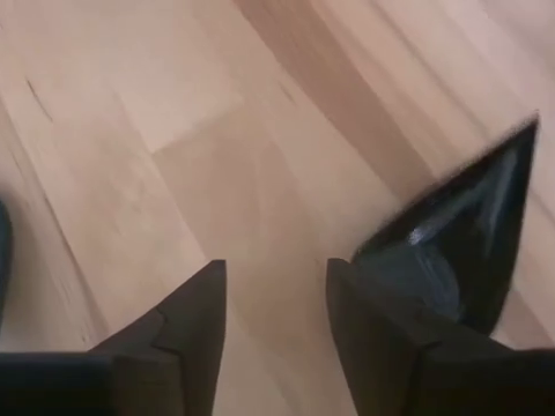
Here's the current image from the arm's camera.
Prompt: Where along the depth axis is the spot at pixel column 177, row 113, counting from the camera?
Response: Depth: 15.7 cm.

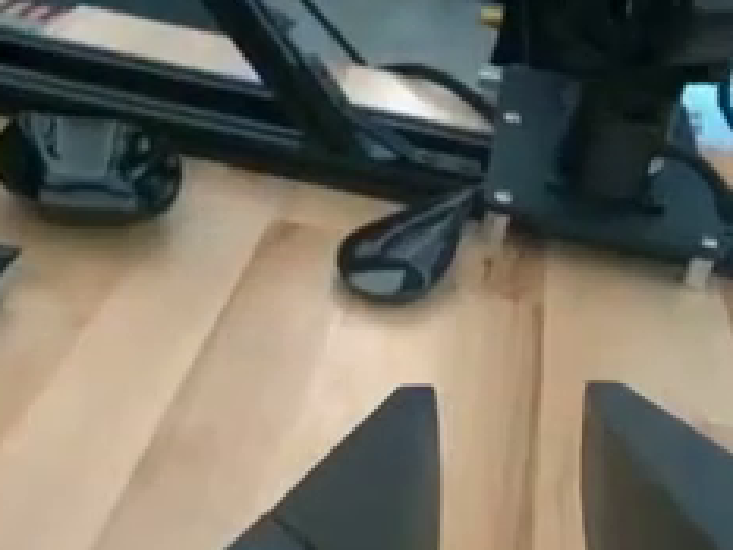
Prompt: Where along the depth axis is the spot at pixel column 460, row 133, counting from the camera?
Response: Depth: 58.7 cm.

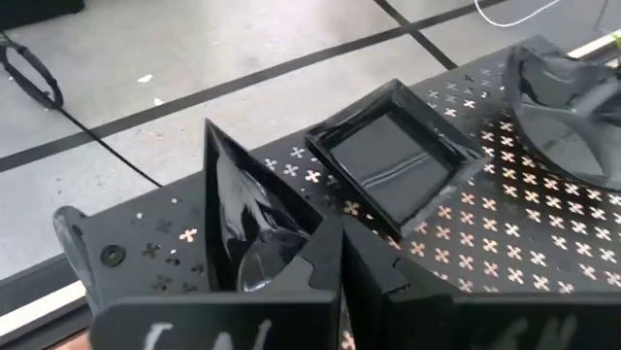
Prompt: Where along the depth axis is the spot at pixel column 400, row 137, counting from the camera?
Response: Depth: 15.7 cm.

